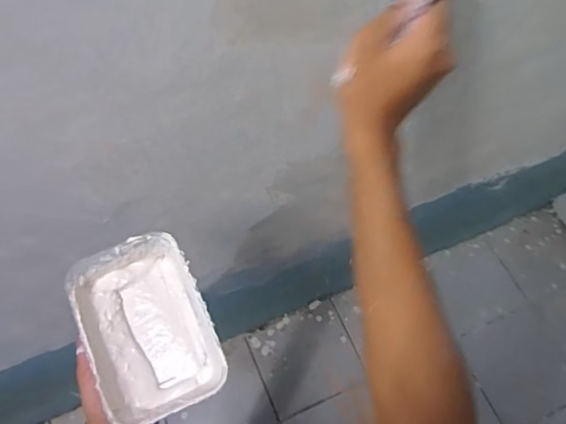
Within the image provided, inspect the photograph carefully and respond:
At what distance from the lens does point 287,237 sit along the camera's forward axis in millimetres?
966

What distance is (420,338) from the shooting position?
0.391 m

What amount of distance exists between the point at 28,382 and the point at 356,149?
114.8cm

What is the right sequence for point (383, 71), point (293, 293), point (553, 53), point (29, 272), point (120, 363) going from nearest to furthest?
point (383, 71) < point (120, 363) < point (29, 272) < point (553, 53) < point (293, 293)

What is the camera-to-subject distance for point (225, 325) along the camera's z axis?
1393 millimetres

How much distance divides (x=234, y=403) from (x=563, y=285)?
40.91 inches

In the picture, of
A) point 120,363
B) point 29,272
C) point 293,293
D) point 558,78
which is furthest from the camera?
point 293,293

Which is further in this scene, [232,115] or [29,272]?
[29,272]

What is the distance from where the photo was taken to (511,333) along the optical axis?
1556 millimetres

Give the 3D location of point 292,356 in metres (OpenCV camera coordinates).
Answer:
(0.027, 0.414, 1.468)

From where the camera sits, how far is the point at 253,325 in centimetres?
146.6

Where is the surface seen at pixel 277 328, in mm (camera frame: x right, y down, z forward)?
(-18, 339, 1479)

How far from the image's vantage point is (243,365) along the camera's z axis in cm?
142.1

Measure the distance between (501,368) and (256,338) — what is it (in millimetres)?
732

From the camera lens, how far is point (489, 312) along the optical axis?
1.583 metres

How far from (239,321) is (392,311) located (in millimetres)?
1064

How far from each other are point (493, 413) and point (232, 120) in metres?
1.342

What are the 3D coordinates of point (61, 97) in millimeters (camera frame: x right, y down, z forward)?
(-187, -97, 419)

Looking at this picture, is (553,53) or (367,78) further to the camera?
(553,53)

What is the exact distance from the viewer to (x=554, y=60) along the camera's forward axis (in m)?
0.763

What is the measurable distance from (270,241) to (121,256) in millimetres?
431

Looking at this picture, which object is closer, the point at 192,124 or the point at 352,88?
the point at 352,88

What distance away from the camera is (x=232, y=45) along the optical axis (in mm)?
455
